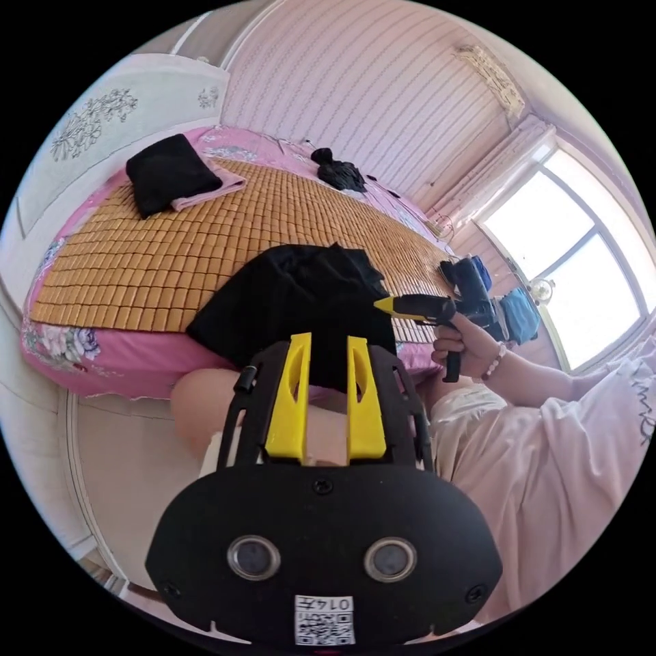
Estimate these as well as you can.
What depth would a depth sensor at the camera report for the spot at pixel [297, 236]?

around 44.7 centimetres

How far back from the lens is the spot at pixel [430, 244]?

around 111.0 centimetres

I'm trying to figure out if the spot at pixel [202, 213] or the spot at pixel [398, 251] is closer to the camera. Which?

the spot at pixel [202, 213]

Is the spot at pixel [421, 230] located more distant from the camera compared to the spot at pixel [273, 440]?

yes

